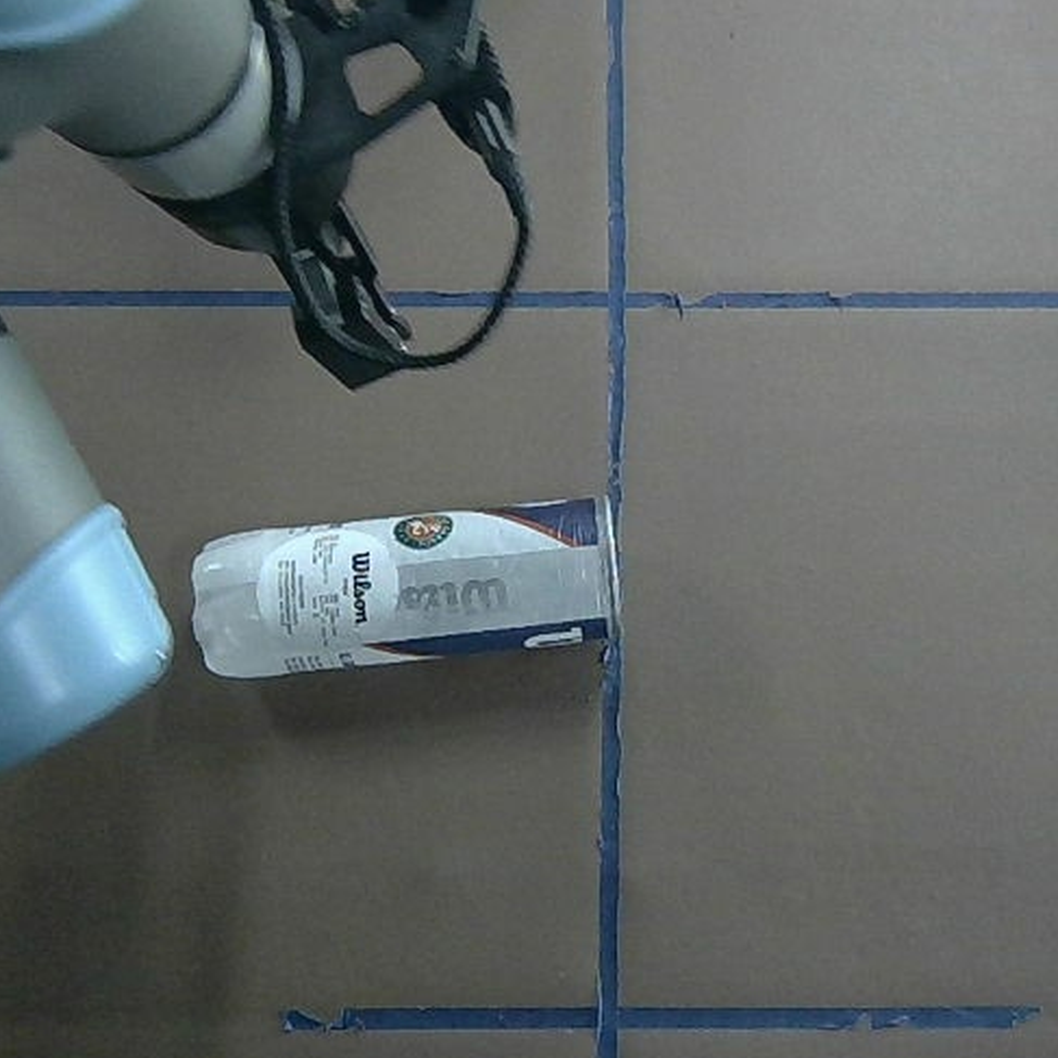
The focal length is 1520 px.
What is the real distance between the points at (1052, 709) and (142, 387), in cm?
54.2
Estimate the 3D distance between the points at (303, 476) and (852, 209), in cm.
36.5
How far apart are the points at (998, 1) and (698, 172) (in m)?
0.232
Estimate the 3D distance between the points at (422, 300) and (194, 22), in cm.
47.0
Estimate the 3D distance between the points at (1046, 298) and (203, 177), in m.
0.560
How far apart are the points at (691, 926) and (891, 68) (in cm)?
53.6
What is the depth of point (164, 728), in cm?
80.6
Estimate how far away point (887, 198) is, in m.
0.928
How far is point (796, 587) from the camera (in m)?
0.834
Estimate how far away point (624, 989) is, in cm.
76.1
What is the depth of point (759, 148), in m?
0.935
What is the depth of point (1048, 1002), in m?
0.762
